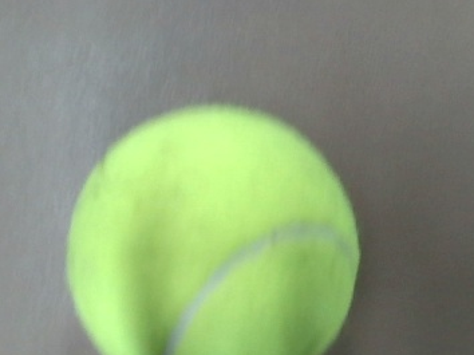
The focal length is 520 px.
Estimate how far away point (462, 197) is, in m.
0.13
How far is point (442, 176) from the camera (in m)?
0.13
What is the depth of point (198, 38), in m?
0.12
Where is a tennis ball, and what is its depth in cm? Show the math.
Position in the image: (213, 239)
Edge pixels: (73, 221), (354, 283)
Size in pixels = √((354 − 73)² + (283 − 221)²) = 288 px
Real size ≈ 6.6 cm
Depth = focal length × real size / size in pixels = 520 × 6.6 / 288 = 11.9 cm
